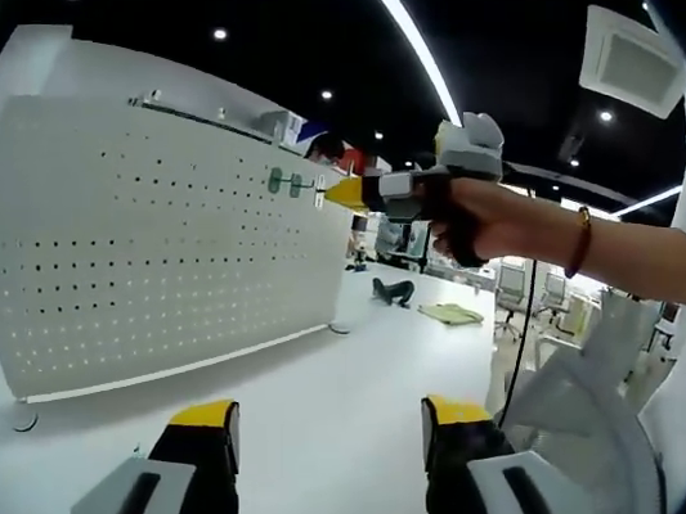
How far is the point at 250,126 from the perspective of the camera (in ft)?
9.81

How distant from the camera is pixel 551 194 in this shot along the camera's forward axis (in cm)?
429.0

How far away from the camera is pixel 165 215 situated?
11.63 inches

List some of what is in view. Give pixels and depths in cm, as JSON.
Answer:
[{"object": "white tabletop", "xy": [332, 384], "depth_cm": 41.9}, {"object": "upright white perforated pegboard", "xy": [152, 237], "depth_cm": 28.5}]

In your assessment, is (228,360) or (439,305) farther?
(439,305)

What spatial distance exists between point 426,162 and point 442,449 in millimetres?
5906

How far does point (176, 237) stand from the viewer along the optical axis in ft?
1.04

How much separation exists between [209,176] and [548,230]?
1.327 ft

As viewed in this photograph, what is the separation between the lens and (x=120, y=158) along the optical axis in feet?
0.73

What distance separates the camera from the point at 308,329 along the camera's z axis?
0.62 metres

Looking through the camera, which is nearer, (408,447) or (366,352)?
(408,447)

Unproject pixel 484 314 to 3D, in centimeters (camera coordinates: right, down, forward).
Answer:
(65.6, 25.2, 111.5)

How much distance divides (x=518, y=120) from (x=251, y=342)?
4109 mm

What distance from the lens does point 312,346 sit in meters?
0.55

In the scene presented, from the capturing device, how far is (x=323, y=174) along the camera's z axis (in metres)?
0.55

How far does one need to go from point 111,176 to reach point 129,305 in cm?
16.5

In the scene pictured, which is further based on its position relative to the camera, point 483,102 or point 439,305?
point 483,102

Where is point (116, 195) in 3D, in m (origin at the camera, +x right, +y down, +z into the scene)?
(-0.263, -0.078, 0.232)
